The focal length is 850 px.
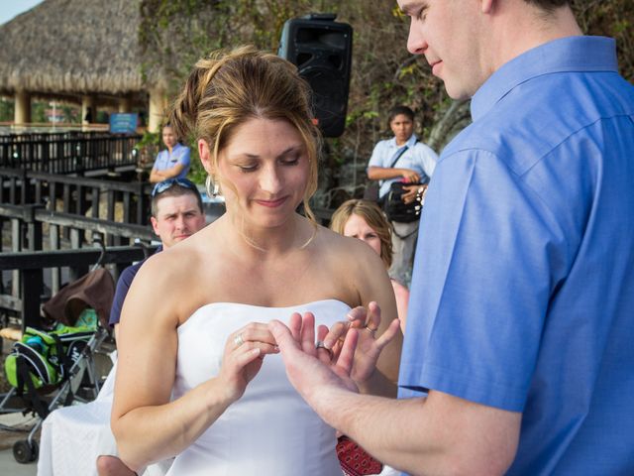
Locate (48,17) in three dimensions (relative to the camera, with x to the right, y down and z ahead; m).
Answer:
(-9.01, -7.38, 28.44)

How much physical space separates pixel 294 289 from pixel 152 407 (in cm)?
47

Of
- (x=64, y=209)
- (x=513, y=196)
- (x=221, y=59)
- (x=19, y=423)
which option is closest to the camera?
(x=513, y=196)

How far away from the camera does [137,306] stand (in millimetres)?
2049

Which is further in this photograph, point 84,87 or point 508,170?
point 84,87

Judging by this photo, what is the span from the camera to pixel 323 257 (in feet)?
7.53

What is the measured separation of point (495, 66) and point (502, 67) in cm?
2

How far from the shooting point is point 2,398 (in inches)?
217

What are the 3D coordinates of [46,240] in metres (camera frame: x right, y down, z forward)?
(-5.40, 0.05, 16.92)

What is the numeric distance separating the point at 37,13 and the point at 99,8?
130 inches

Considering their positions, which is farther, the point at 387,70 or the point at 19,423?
the point at 387,70

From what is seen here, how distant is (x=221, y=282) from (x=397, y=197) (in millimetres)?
5547

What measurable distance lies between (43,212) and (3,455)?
3.67 metres

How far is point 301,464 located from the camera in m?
2.11

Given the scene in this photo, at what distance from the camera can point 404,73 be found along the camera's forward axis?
1284 centimetres

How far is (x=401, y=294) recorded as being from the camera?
4.01 m

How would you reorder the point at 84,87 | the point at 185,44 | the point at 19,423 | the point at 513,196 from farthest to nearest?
the point at 84,87
the point at 185,44
the point at 19,423
the point at 513,196

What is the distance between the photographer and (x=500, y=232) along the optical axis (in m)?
1.15

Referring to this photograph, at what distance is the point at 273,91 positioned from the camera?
2.15 meters

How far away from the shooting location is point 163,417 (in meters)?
1.96

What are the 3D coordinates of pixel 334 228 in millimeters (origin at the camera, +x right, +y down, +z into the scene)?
(92, -50, 4496)

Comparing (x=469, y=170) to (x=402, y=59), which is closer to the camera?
(x=469, y=170)

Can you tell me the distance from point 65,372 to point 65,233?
8.35 meters
